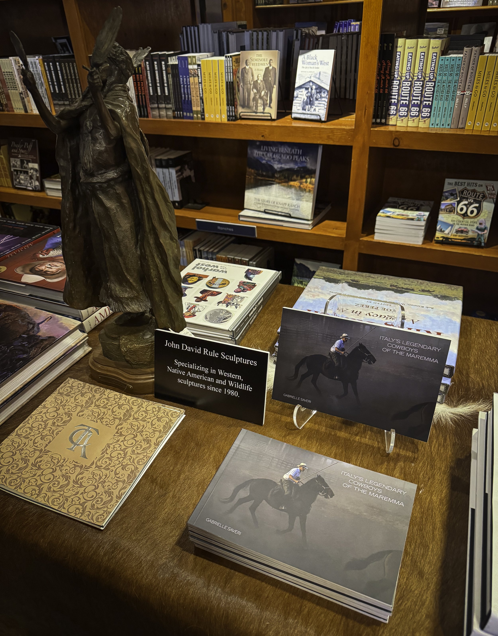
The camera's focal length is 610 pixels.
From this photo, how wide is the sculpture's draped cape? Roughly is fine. 16 cm or so.
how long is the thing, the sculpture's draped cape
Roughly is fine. around 36 cm
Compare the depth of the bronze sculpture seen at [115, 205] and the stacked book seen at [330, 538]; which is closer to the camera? It looks like the stacked book is nearer.
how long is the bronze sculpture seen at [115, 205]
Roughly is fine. Approximately 52 cm.
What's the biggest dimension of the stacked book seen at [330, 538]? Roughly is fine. I make the stacked book seen at [330, 538] about 26 cm.
